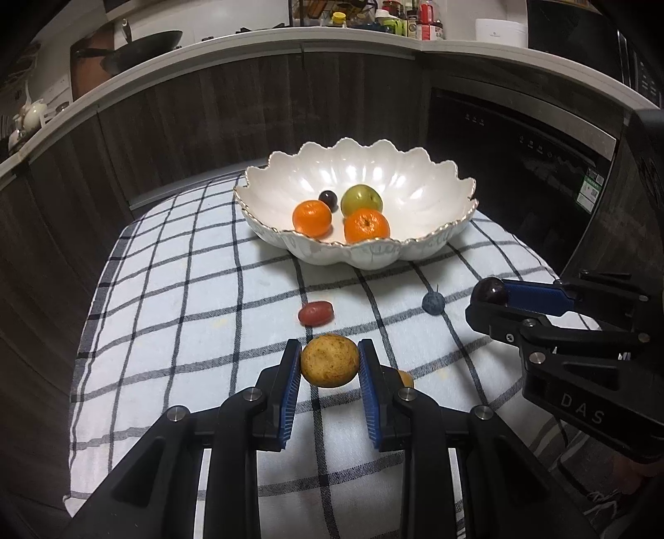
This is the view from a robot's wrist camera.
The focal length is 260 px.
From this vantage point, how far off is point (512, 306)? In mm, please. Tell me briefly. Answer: Seen from the camera, point (512, 306) lies at a depth of 133 millimetres.
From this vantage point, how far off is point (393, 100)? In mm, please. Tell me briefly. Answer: Seen from the camera, point (393, 100) lies at a depth of 635 millimetres.
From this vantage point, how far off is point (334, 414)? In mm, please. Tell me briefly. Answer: Seen from the camera, point (334, 414) lies at a depth of 155 millimetres.
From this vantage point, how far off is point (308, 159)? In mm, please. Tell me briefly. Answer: Seen from the camera, point (308, 159) lies at a depth of 365 millimetres.
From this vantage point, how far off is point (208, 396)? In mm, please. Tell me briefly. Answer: Seen from the camera, point (208, 396) lies at a depth of 163 millimetres.
